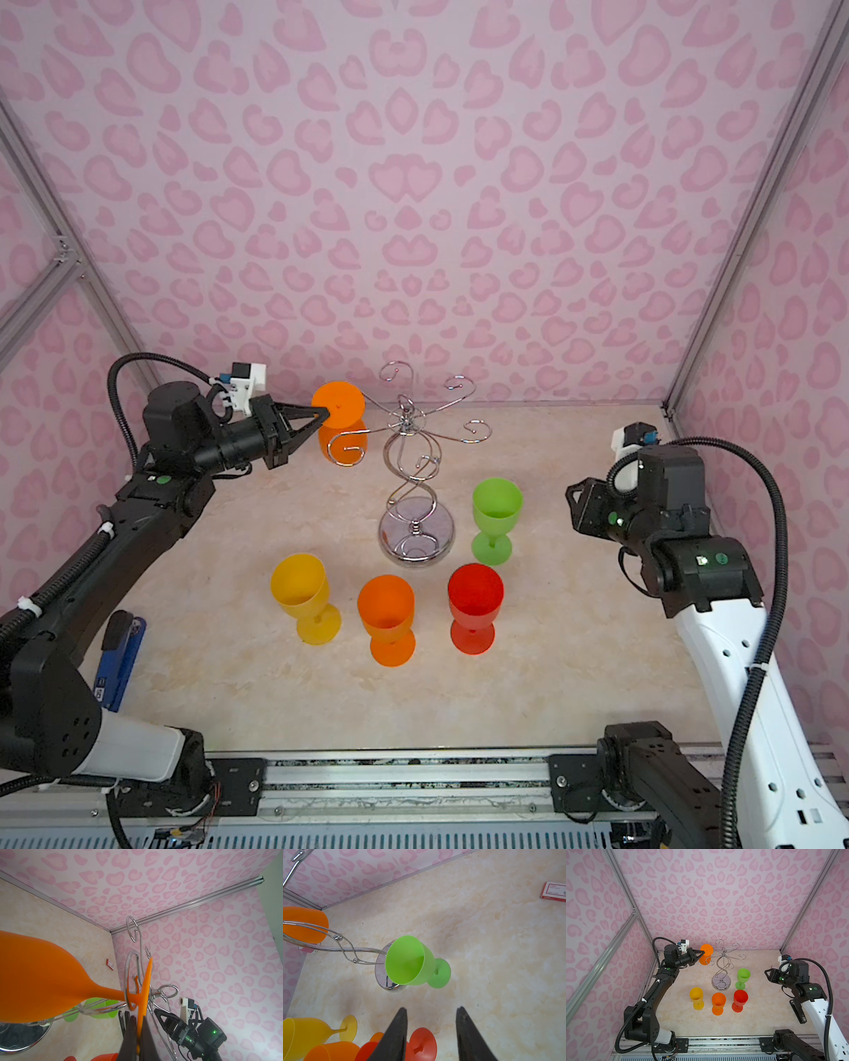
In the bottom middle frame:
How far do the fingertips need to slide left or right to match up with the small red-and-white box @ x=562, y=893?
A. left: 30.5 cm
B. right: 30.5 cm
B.
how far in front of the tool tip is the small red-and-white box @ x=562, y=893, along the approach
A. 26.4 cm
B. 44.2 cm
A.
